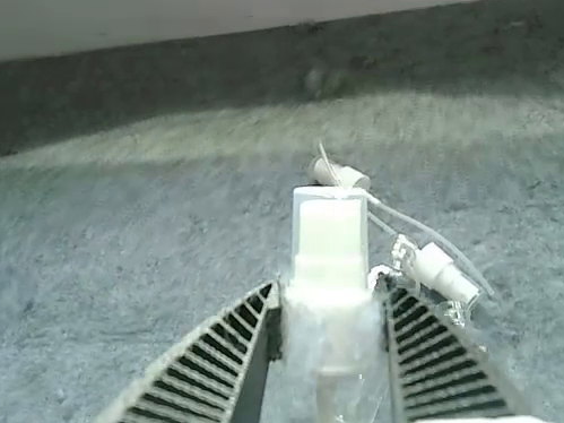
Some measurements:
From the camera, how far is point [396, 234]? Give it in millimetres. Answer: 326 mm
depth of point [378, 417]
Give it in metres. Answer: 0.266 m
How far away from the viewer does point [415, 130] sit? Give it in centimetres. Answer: 37.3 cm
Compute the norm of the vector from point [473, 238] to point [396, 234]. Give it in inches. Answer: 1.9 in
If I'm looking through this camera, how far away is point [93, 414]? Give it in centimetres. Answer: 29.5 cm
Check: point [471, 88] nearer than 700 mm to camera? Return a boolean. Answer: true
